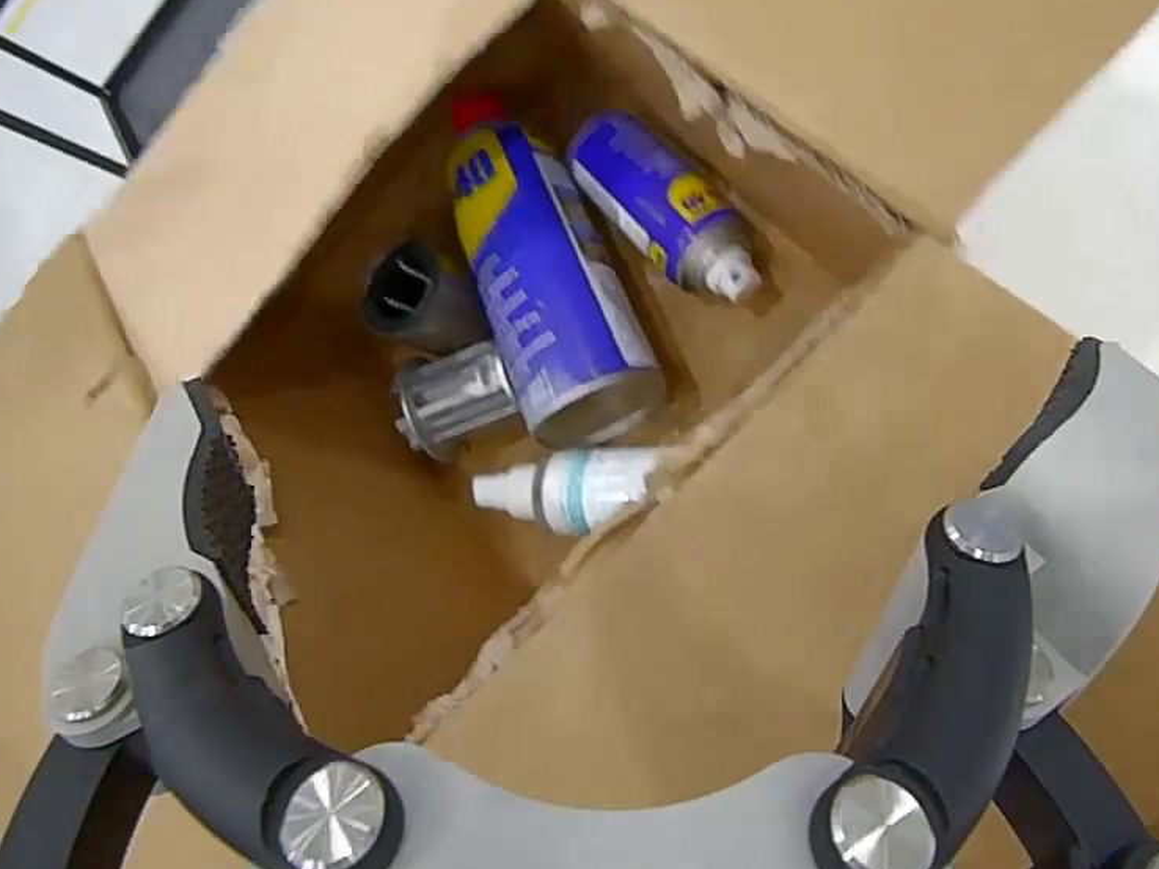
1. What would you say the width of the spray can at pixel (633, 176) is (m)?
0.045 meters.
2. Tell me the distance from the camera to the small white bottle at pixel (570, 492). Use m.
0.331 meters.
